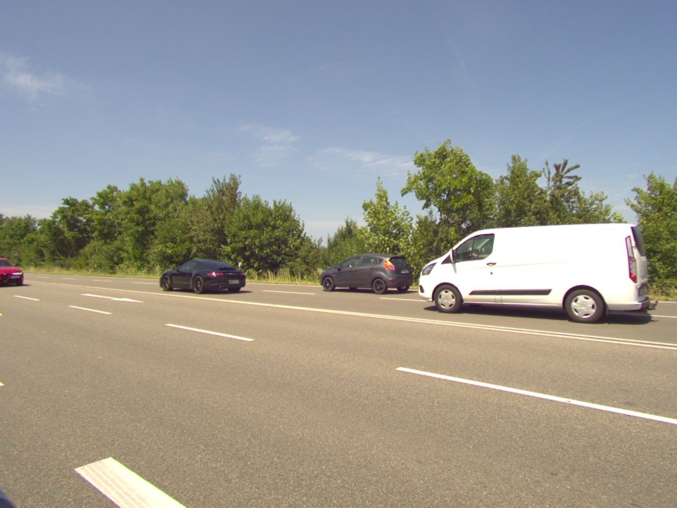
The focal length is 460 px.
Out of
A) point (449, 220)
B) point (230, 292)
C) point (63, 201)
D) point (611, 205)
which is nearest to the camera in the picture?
point (230, 292)

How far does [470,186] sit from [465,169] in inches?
60.5

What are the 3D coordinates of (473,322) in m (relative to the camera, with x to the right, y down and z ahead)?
(2.78, 1.38, 9.53)

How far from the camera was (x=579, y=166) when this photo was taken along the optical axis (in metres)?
20.5

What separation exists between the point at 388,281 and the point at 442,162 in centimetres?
965

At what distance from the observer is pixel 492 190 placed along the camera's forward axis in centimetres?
2173

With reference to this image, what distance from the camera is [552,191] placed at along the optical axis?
19.9m

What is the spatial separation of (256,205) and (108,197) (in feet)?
87.2

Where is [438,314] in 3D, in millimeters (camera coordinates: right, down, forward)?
(2430, 1421, 11242)

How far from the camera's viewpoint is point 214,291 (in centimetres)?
1657

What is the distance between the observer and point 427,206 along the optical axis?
79.4 ft

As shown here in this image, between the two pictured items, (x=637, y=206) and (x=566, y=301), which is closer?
(x=566, y=301)

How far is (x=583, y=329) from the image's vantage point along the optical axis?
8821 mm

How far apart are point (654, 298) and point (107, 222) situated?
50.8m

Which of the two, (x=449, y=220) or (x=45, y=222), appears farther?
(x=45, y=222)

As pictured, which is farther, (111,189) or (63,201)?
(63,201)

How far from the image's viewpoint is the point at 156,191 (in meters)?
44.4

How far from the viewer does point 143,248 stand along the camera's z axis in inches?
1693

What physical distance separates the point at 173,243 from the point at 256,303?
86.6 feet

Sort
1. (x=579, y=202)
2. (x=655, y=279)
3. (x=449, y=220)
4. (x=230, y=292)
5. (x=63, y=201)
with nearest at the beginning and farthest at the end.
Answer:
(x=655, y=279) < (x=230, y=292) < (x=579, y=202) < (x=449, y=220) < (x=63, y=201)

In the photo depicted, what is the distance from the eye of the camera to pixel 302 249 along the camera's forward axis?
105 feet

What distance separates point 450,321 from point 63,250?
207ft

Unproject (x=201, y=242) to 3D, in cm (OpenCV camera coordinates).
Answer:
(-1024, -82, 3461)
